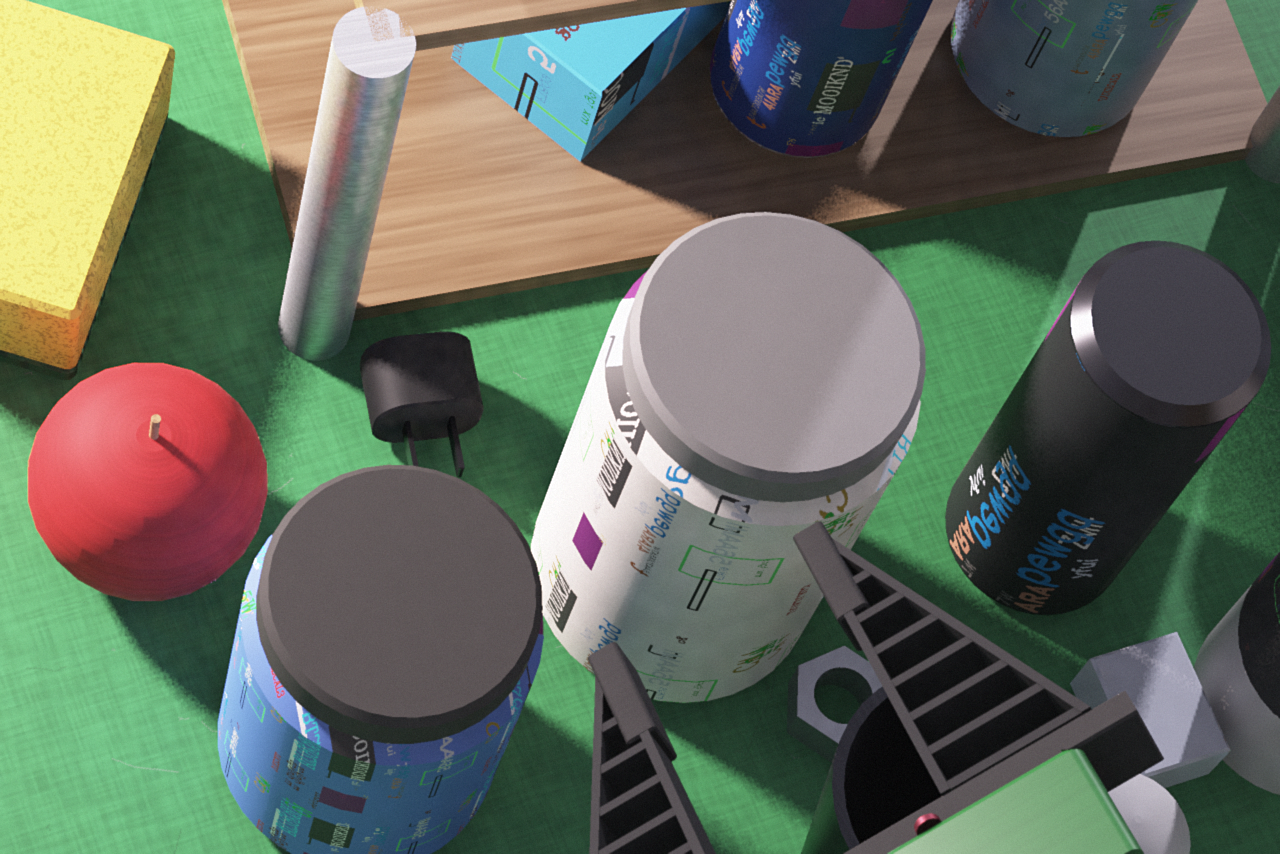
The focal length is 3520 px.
> what depth is the charger seen at (422, 390) at
Roughly is fine. Don't use digits.
Ninety-seven centimetres.
> Depth estimate for the nut seen at (805, 707), please. Roughly is fine. Don't use digits.
Ninety-six centimetres.
> Estimate the distance that separates the spot at (239, 341) and the block seen at (1160, 704). Roughly is fine. Don't use digits.
Twenty-eight centimetres.
> Is the spot at (239, 341) at a shallower depth than the spot at (831, 484)?
No.
> Along the viewing direction, how far away is the spot at (335, 376)? Roughly is fine. Don't use digits.
Ninety-nine centimetres.
> depth of the block seen at (1160, 704)
Roughly is fine. Don't use digits.
Ninety-seven centimetres.
> Checking: how far is the charger seen at (422, 390) from the spot at (335, 376)? Roughly is fine. Don't use digits.
Four centimetres.
